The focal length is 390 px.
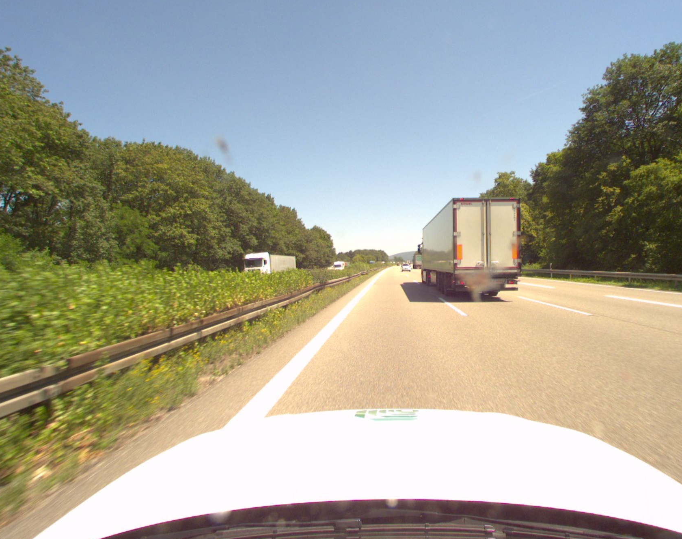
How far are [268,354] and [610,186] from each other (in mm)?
38007

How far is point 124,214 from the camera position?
50562 mm

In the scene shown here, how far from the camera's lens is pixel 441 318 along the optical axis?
10648mm

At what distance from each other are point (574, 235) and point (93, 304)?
45223 mm

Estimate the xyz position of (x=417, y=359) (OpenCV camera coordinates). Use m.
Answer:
(1.25, 1.42, 6.23)

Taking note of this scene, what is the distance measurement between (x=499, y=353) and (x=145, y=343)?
5153mm

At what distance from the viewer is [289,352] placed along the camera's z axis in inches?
274

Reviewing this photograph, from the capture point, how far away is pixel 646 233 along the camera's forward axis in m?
33.6

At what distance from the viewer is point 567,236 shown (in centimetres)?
4311

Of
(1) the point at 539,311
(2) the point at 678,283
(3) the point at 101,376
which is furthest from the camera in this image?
(2) the point at 678,283

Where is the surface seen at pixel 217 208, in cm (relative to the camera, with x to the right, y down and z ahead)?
(-2004, -993, 6745)

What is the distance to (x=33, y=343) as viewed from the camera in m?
3.54

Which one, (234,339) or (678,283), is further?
(678,283)

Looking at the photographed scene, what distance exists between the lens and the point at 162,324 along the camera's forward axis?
557cm

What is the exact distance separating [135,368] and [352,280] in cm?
2525

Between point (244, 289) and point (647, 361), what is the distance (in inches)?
278

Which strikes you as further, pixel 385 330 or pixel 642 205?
pixel 642 205

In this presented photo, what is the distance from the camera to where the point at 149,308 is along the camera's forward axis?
208 inches

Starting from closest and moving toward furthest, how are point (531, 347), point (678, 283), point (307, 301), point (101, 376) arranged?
point (101, 376), point (531, 347), point (307, 301), point (678, 283)

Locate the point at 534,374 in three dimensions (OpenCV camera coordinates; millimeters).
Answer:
(2621, 1390, 5090)

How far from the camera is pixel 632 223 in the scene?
33.4 meters

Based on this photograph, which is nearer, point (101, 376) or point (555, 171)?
point (101, 376)

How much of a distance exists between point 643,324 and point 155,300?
33.0 ft
